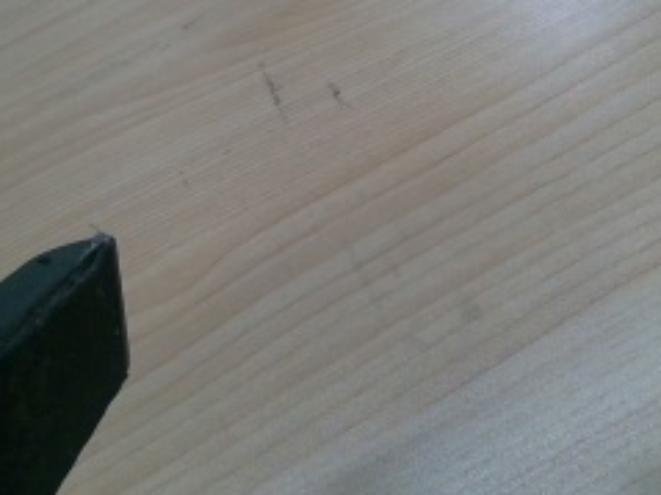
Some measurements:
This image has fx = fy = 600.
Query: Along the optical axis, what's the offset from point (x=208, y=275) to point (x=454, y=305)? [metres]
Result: -0.031 meters
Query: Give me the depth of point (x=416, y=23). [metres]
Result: 0.229 meters
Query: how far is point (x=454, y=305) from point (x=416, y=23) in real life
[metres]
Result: 0.122 meters
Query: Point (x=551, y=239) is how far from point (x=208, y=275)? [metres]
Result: 0.104 meters
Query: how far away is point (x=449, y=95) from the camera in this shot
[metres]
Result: 0.204 meters
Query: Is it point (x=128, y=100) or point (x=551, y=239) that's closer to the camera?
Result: point (x=551, y=239)
